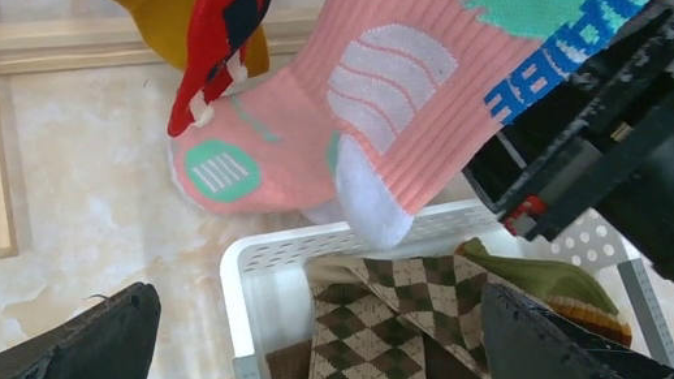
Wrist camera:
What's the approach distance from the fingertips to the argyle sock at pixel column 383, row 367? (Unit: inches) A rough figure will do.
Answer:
The argyle sock at pixel column 383, row 367: 3 in.
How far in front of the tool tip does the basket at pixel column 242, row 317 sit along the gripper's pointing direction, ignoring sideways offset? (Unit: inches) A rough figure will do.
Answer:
The basket at pixel column 242, row 317: 3 in.
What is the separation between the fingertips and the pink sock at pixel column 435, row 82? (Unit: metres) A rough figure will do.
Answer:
0.08 m from the fingertips.
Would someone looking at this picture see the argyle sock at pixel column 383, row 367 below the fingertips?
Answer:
Yes.
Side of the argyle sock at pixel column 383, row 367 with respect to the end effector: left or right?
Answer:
Right!
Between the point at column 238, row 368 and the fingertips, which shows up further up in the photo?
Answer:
In the photo, the fingertips appear further up.
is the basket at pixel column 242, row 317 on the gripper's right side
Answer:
No
